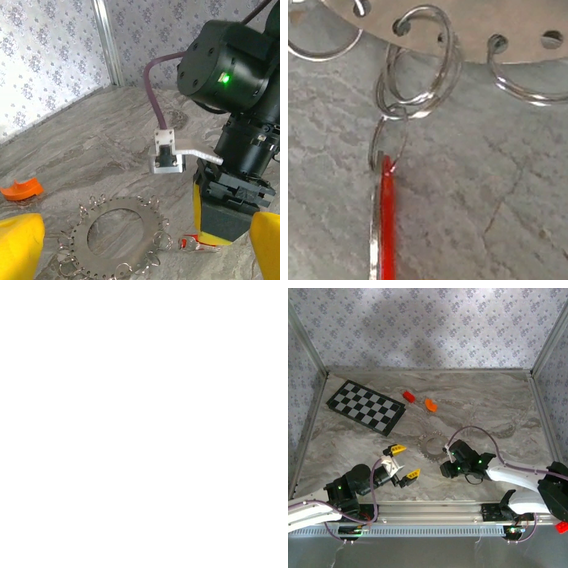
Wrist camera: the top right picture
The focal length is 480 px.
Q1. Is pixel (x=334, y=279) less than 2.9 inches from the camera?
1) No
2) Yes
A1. 1

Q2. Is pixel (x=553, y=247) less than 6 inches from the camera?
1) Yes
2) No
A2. 1

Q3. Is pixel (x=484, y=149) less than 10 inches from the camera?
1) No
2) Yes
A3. 2

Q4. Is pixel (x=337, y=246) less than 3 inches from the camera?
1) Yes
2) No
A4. 2

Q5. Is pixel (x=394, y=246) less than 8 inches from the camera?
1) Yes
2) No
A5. 1

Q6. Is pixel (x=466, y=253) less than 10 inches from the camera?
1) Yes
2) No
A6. 1

